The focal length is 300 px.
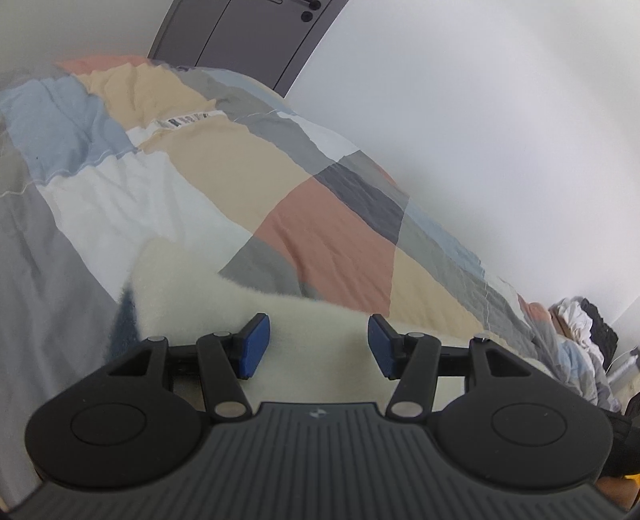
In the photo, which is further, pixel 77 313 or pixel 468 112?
pixel 468 112

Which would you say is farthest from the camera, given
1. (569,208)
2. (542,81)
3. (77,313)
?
(569,208)

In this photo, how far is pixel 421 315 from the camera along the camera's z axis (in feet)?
1.280

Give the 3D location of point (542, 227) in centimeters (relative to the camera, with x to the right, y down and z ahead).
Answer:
(103.0, -11.0, 111.1)

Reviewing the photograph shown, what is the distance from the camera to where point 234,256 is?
0.274 meters

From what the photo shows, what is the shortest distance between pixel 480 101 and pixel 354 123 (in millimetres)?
549

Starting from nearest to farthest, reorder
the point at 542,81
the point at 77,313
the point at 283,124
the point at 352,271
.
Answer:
the point at 77,313
the point at 352,271
the point at 283,124
the point at 542,81

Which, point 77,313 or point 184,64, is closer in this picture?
point 77,313

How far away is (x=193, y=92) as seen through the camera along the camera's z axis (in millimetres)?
510

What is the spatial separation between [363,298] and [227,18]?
1.525 metres

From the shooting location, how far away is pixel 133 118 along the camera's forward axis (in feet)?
1.113

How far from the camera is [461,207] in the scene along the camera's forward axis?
120.4 centimetres

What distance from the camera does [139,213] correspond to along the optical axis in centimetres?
24.0

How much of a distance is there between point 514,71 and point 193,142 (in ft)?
4.097

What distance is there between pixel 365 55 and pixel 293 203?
1020mm

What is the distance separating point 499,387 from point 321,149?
0.648 m

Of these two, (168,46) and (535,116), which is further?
(168,46)

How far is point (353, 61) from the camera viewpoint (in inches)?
42.76

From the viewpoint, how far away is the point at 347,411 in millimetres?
61

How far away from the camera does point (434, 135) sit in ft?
3.676

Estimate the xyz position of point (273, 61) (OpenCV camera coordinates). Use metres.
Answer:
(-0.200, -0.865, 1.179)

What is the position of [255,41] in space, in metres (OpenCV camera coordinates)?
(-0.290, -0.982, 1.155)

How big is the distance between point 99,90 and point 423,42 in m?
1.161
